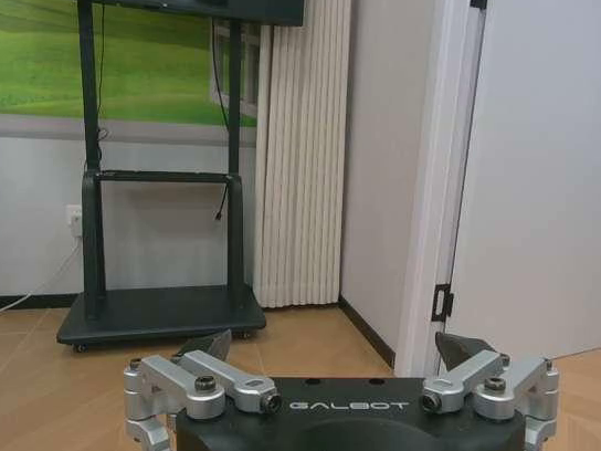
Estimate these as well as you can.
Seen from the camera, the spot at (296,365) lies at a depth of 4.8 feet.
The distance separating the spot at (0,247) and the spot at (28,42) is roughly 2.6 feet.
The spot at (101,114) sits 5.6 feet from the camera.
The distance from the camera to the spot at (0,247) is 5.7 feet.
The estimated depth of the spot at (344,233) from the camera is 6.3 feet.
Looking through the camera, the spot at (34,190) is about 5.6 feet away.
